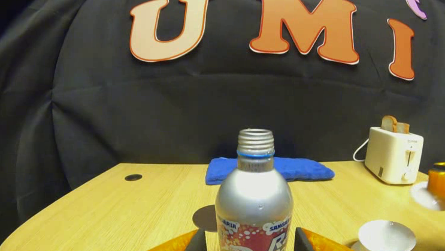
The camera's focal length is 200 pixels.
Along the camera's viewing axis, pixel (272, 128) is 0.57 metres out.
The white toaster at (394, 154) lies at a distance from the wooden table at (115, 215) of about 0.68 metres.
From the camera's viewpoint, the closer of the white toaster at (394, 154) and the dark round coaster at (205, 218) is the dark round coaster.
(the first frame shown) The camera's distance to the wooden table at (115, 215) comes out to 0.30 metres.
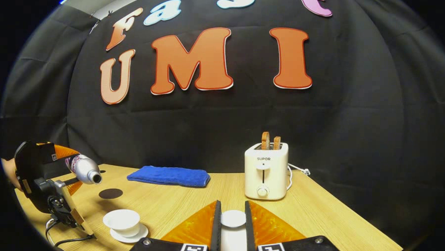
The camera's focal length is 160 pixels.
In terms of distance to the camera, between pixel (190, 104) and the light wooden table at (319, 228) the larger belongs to pixel (190, 104).
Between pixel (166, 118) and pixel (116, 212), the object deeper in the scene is pixel (166, 118).
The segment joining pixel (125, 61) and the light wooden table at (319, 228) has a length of 1.06 metres.
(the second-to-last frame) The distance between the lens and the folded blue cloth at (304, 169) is 0.45 metres.
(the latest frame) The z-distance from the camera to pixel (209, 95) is 0.61 metres.
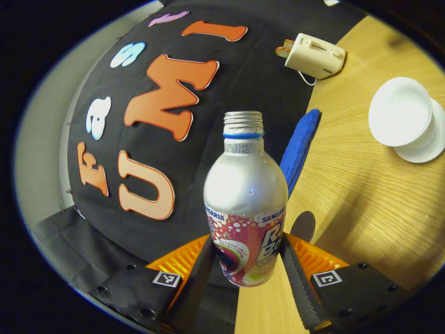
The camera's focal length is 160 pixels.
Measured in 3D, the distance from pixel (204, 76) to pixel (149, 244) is 0.95 metres.
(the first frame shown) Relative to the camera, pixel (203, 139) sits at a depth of 0.59 metres.
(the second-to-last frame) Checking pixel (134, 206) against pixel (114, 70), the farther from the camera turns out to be pixel (114, 70).
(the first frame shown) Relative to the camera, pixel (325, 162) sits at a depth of 0.58 metres.
